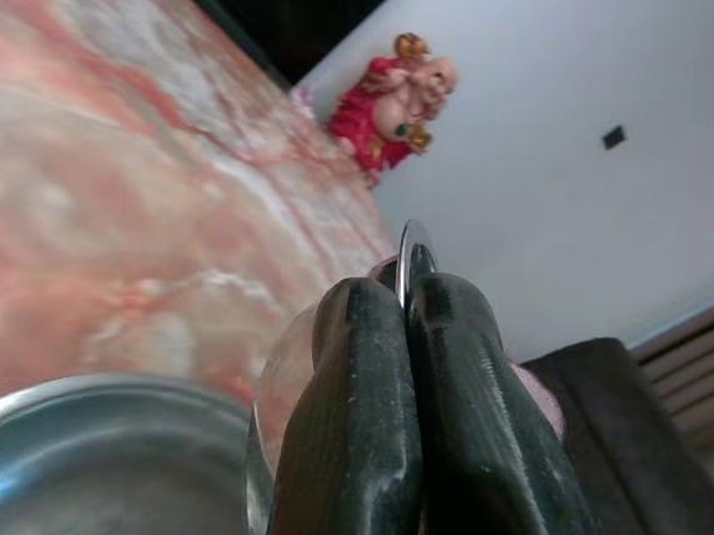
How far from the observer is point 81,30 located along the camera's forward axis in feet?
1.23

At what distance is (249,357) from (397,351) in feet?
0.75

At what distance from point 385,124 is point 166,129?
3.079ft

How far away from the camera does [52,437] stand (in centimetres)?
14.3

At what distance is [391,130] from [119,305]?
1.12 m

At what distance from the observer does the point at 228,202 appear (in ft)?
1.28

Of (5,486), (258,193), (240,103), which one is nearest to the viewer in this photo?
(5,486)

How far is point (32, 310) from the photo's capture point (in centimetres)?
19.5

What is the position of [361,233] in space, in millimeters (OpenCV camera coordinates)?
(7, -42, 651)

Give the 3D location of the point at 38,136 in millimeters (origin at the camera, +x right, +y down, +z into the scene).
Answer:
(-163, -67, 261)

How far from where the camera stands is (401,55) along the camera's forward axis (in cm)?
122.1

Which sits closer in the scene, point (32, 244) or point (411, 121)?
point (32, 244)

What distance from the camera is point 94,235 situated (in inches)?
9.76

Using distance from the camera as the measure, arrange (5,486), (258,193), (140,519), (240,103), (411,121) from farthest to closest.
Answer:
(411,121)
(240,103)
(258,193)
(140,519)
(5,486)

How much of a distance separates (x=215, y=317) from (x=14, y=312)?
4.30 inches

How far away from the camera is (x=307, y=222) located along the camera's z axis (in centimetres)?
50.8

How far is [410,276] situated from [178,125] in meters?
0.35

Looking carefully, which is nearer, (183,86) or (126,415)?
(126,415)

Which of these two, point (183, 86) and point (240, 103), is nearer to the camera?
point (183, 86)

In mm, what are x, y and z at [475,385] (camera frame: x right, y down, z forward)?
(15, 15, 62)

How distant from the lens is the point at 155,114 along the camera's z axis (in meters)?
0.38

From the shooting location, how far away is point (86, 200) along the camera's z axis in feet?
0.85

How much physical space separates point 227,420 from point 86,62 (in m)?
0.29
